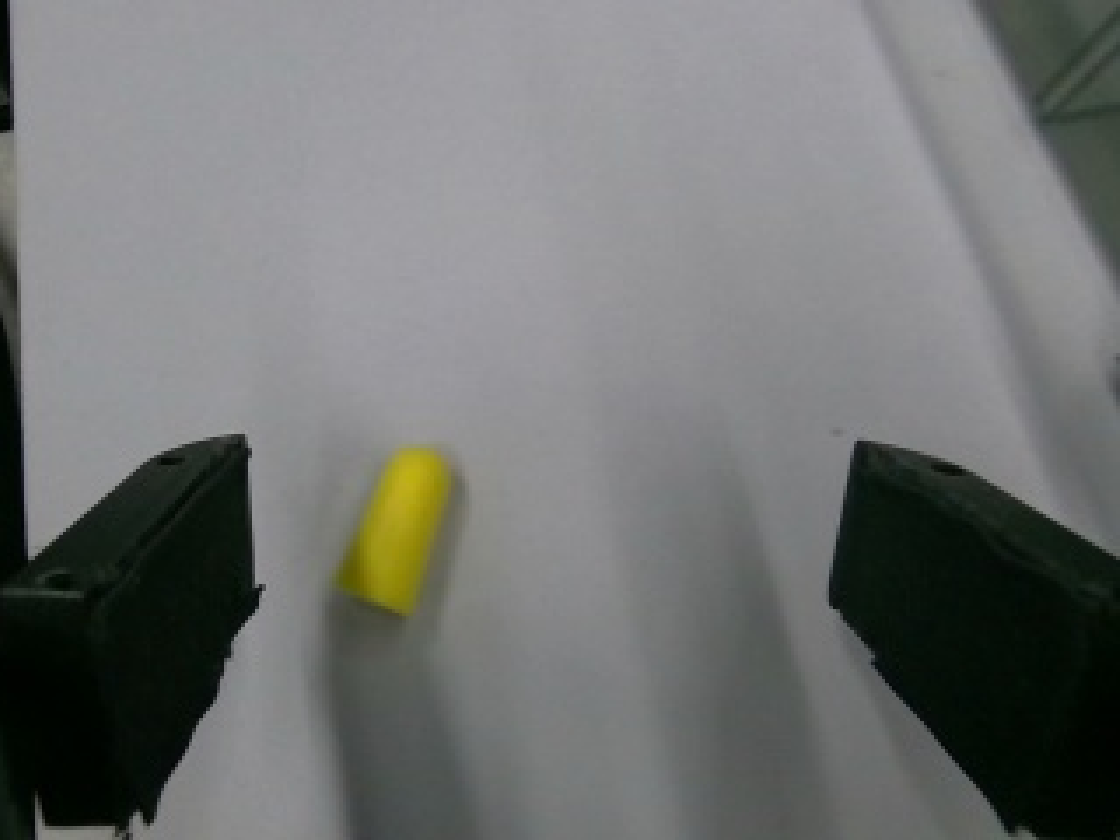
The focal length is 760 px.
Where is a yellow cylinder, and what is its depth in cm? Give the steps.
Location: (400, 530)
Opposite edges: (370, 604), (435, 453)
Size in pixels = √((435 - 370)² + (604 - 453)²) = 164 px
Physical size ≈ 2.4 cm
Distance = focal length · physical size / size in pixels = 760 · 2.4 / 164 = 11.1 cm
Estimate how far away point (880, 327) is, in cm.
12.6
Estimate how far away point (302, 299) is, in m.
0.13
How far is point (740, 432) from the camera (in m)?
0.12
